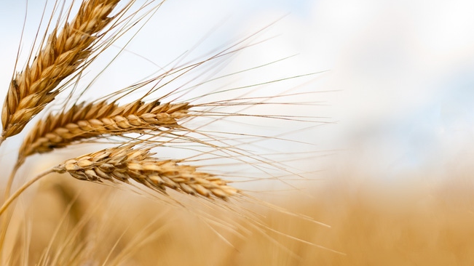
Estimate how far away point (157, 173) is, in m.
0.531
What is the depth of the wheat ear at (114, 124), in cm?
56.3
